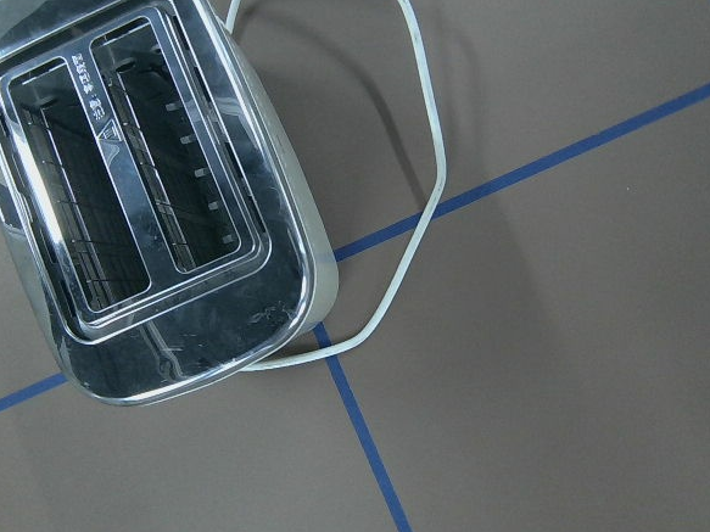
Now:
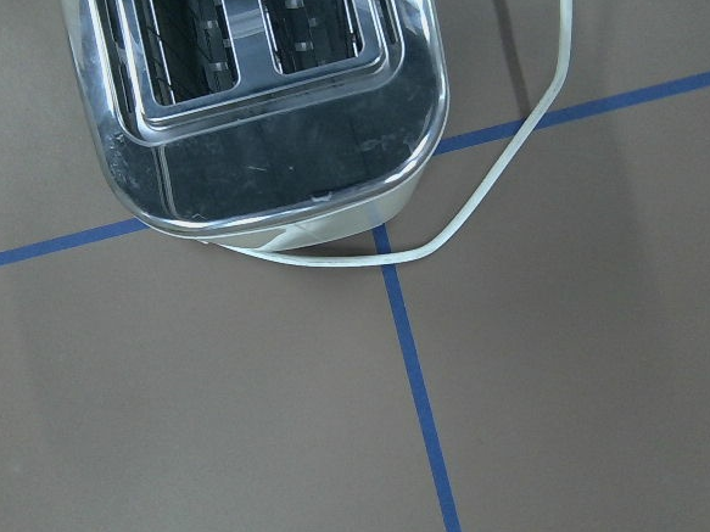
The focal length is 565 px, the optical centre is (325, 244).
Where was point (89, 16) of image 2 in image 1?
[29, 248]
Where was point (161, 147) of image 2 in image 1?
[100, 344]
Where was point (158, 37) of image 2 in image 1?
[89, 241]
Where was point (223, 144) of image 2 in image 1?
[146, 334]
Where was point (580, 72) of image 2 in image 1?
[463, 163]
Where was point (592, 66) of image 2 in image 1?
[472, 157]
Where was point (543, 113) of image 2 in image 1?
[435, 207]
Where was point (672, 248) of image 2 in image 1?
[568, 302]
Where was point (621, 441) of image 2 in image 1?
[554, 476]
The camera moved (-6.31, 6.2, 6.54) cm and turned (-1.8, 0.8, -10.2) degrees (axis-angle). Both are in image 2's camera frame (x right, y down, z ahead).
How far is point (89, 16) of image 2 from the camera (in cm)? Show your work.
Match in image 1: (29, 248)
Lens distortion: small
Without the rotation = (29, 248) rotated by (1.8, -0.8, 10.2) degrees = (24, 177)
Parallax in y = 177 − 16 = 161 px
Pixels from centre = 177 − 244 = -67 px
Depth = (focal length × move down − pixels from centre × move ahead) / parallax = (565 × 6.2 − (-67) × 6.54) / 161 = (3503 − (-438.18)) / 161 = 3941.18 / 161 = 24.5 cm
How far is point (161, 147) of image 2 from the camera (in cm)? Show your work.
Match in image 1: (100, 344)
Lens distortion: small
Without the rotation = (100, 344) rotated by (1.8, -0.8, 10.2) degrees = (79, 284)
Parallax in y = 284 − 147 = 137 px
Pixels from centre = 284 − 244 = 40 px
Depth = (focal length × move down − pixels from centre × move ahead) / parallax = (565 × 6.2 − 40 × 6.54) / 137 = (3503 − 261.6) / 137 = 3241.4 / 137 = 23.7 cm
